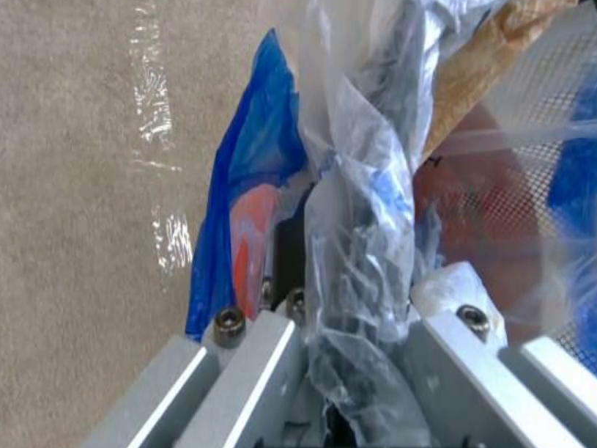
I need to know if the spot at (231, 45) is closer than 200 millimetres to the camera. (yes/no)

no

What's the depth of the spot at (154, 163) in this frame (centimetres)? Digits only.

45.7

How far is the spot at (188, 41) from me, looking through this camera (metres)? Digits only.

0.520

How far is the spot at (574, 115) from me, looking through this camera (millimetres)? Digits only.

221

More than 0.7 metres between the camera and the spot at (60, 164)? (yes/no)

no

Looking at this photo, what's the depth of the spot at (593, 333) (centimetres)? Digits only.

22.7

